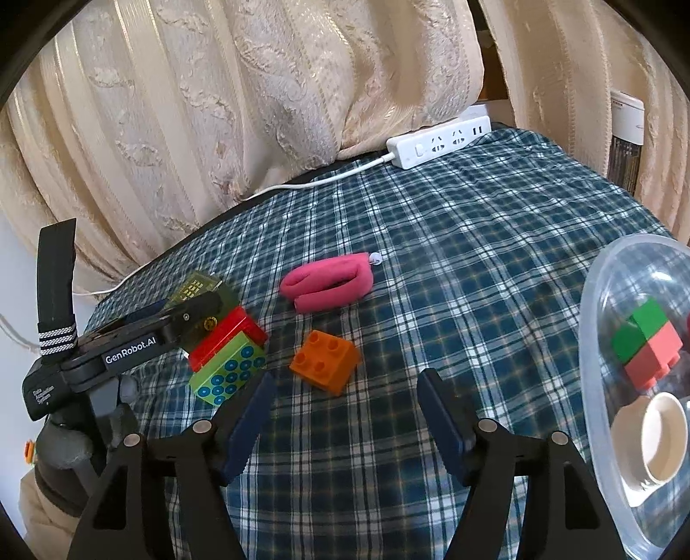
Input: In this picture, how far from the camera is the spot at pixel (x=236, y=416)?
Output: 8.0 cm
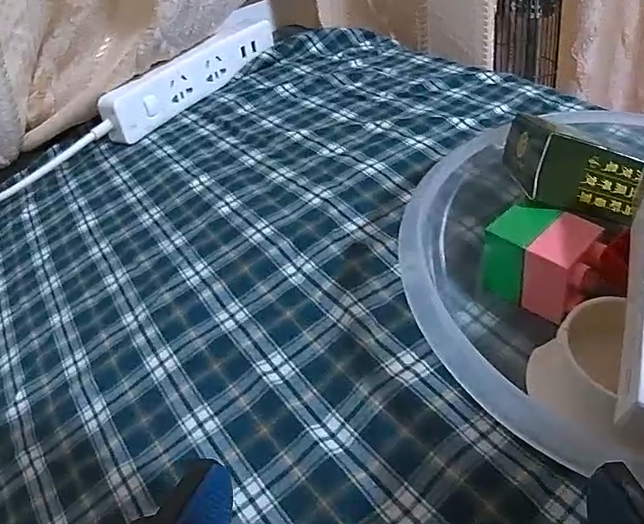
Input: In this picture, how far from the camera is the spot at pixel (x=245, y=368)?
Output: 20.6 cm
